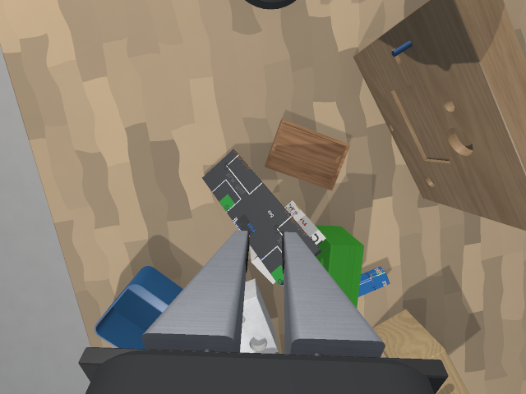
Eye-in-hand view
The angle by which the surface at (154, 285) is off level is 90°.
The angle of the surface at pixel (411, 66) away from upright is 0°.
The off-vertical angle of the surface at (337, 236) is 0°.
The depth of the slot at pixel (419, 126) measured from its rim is 0.004 m.
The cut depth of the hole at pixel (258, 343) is 0.009 m.
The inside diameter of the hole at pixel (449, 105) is 0.011 m.
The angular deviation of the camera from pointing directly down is 11°.
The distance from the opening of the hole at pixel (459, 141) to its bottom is 0.008 m.
